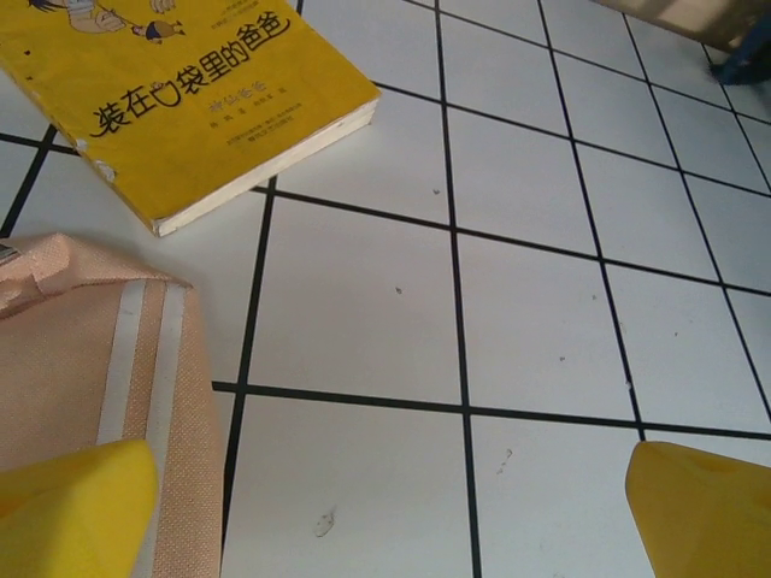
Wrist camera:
- L/R offset to the pink fabric pouch located at (x=84, y=363) from the tips in millimetres? A rough figure will do.
- Left 99 millimeters.
- Find the left/right offset of the flat yellow book located at (x=182, y=84) relative to the tips of the gripper. Measure in millimetres. A rough figure will do.
- Left 101 millimeters.
- Along the approach direction, how far must the gripper still advance to reach the pink fabric pouch located at (x=84, y=363) in millimetres? A rough figure will do.
- 59 millimeters.
- For this image, determine the depth of the flat yellow book located at (x=182, y=84). Measure in millimetres. A rough figure will do.
- 233 millimeters.
